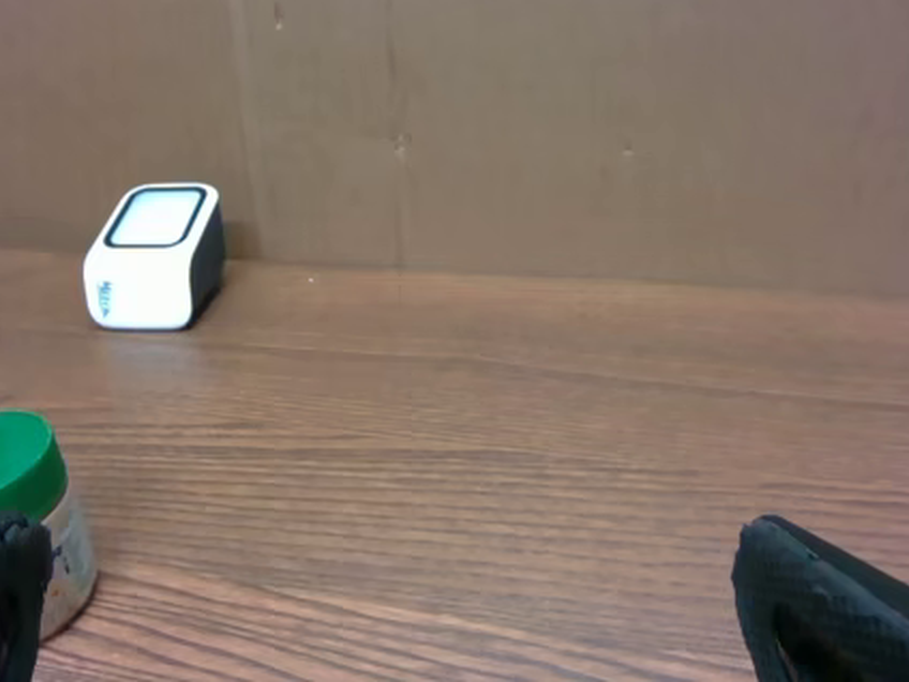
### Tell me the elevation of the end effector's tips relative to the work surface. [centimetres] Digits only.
18.7

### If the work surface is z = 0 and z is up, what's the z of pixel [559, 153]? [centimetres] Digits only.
11.2

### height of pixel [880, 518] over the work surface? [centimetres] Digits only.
0.0

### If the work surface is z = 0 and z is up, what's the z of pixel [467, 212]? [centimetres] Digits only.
5.8

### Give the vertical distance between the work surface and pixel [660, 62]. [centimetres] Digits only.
18.5

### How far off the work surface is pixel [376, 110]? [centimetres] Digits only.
14.7

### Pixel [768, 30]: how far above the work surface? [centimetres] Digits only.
20.7

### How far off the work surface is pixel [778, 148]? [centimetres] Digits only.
12.0

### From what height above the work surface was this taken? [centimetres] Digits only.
25.8

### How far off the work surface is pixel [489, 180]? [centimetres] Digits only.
8.7

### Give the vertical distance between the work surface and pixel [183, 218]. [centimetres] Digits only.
7.7

